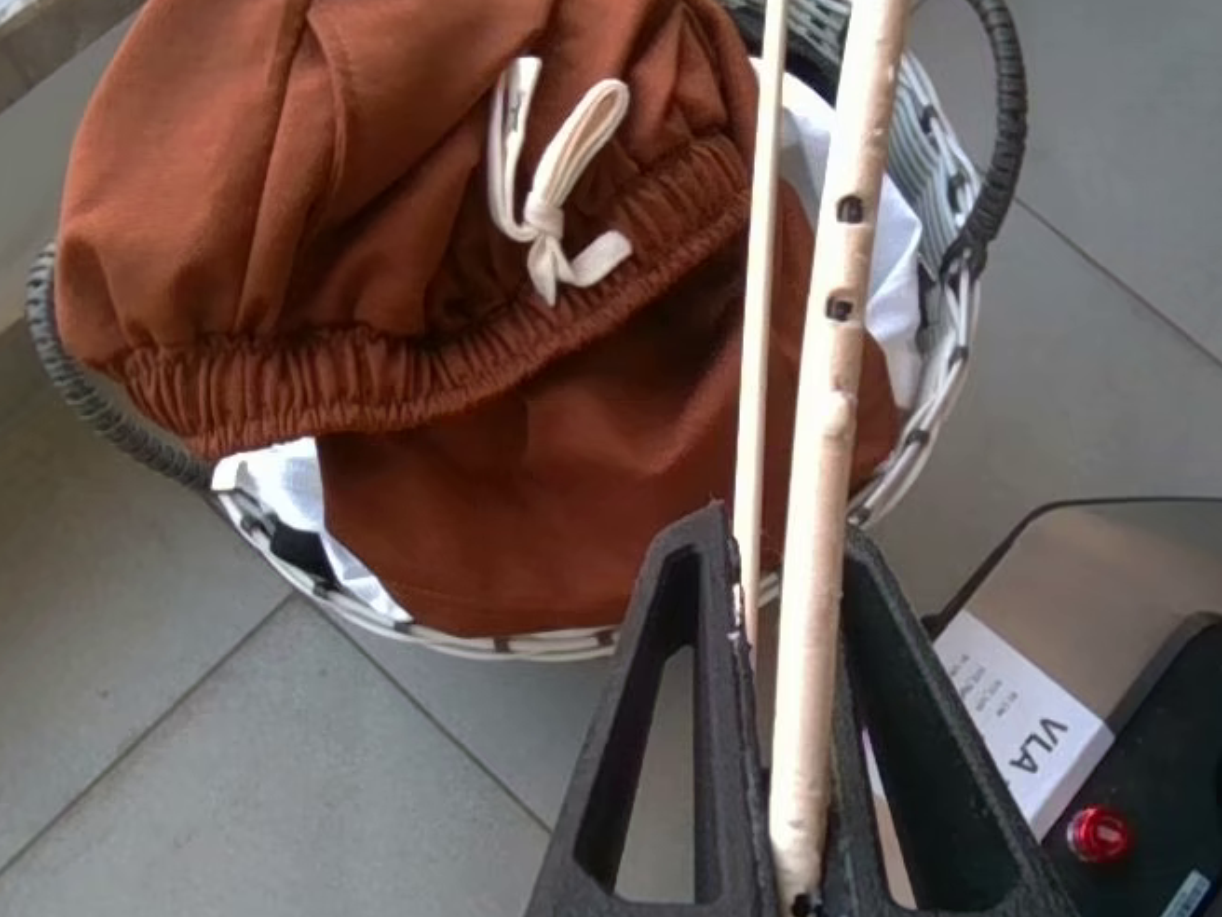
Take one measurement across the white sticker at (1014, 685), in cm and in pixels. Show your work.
Actual size ≈ 9.9 cm
Opposite edges: (974, 617), (1076, 791)
Size in pixels = √((1076 - 974)² + (791 - 617)²) = 202 px
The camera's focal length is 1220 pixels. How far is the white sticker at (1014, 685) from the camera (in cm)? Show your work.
Distance = focal length · actual size / size in pixels = 1220 · 9.9 / 202 = 59.8 cm
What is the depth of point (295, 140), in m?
0.39
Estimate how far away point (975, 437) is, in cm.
92.6
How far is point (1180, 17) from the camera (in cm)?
103.1
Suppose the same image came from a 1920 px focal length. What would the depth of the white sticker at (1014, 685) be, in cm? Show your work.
Distance = focal length · actual size / size in pixels = 1920 · 9.9 / 202 = 94.1 cm
